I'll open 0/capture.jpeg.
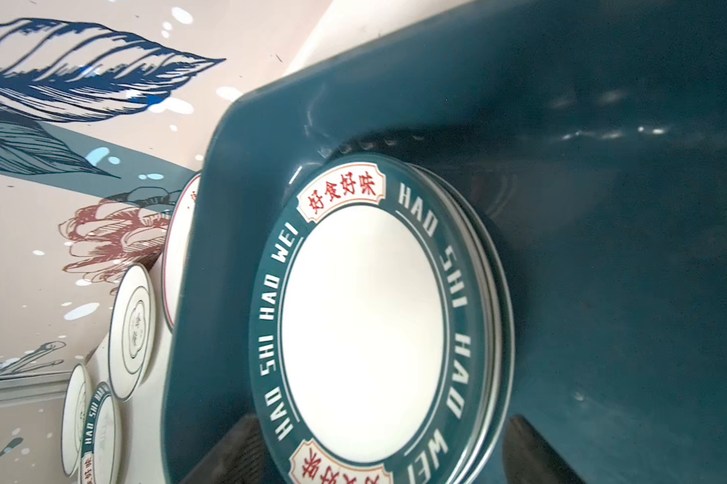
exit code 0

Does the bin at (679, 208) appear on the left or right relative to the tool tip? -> Confirmed: right.
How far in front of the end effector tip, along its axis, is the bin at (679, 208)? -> The bin at (679, 208) is 5.4 cm ahead.
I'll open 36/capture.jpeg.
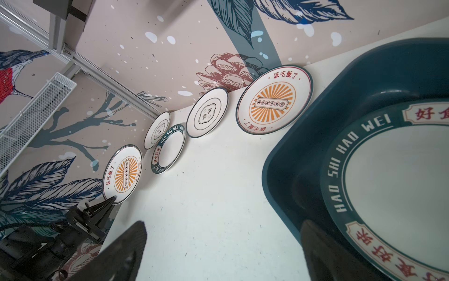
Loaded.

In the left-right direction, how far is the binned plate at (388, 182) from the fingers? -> 18.5 cm to the right to line up with the binned plate at (388, 182).
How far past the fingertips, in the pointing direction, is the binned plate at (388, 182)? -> Estimated 7.1 cm.
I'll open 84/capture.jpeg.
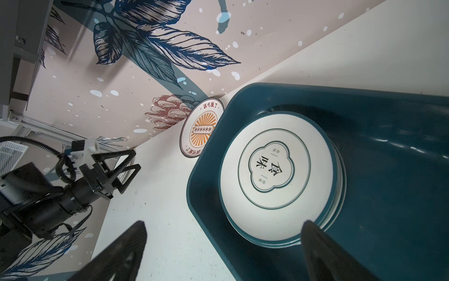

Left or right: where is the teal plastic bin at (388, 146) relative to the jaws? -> right
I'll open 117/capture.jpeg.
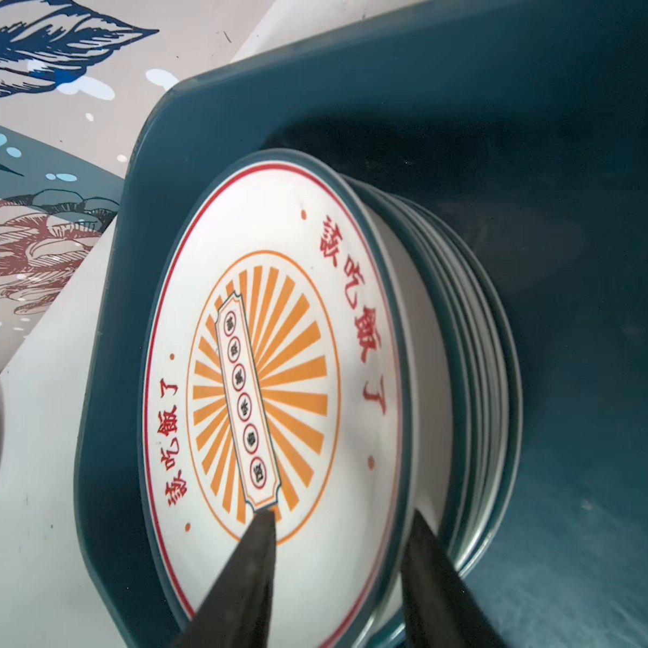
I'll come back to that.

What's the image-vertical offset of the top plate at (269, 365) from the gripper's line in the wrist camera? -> Moving 0.6 cm up aligns it.
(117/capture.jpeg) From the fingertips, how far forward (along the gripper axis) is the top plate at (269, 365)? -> About 6.0 cm along the axis.
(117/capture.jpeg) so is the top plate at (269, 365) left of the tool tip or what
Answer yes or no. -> Yes
